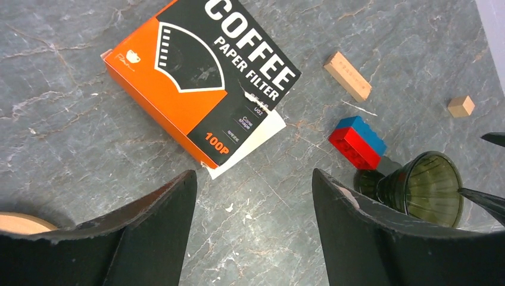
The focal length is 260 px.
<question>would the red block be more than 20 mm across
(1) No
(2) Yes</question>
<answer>2</answer>
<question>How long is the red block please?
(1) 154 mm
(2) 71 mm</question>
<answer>2</answer>
